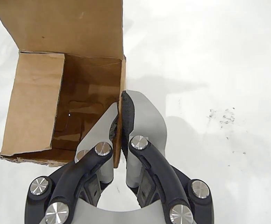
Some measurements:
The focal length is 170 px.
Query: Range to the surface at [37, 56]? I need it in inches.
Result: About 5.0 in from the camera.
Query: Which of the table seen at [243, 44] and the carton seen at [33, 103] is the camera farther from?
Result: I think the table.
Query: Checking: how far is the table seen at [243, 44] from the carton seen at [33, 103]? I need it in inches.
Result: About 8.3 in.
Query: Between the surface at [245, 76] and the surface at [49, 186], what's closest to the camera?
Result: The closer one is the surface at [49, 186].
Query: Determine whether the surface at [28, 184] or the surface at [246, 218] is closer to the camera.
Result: The surface at [246, 218] is closer to the camera.
